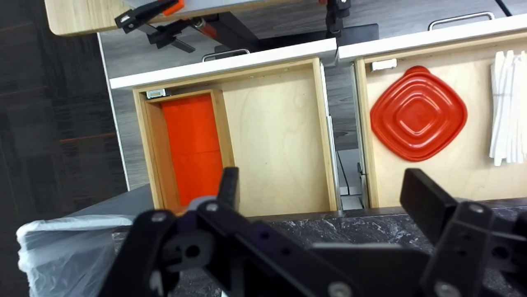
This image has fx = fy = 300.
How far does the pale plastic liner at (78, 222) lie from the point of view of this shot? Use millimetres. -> Estimated at 817 millimetres.
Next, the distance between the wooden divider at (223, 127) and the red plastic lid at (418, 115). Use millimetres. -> approx 397 millimetres
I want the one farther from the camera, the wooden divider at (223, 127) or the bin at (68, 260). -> Probably the bin.
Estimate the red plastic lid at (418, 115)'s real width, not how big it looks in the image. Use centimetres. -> About 16.2 centimetres across.
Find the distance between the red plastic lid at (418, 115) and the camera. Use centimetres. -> I'd say 59.9 centimetres.
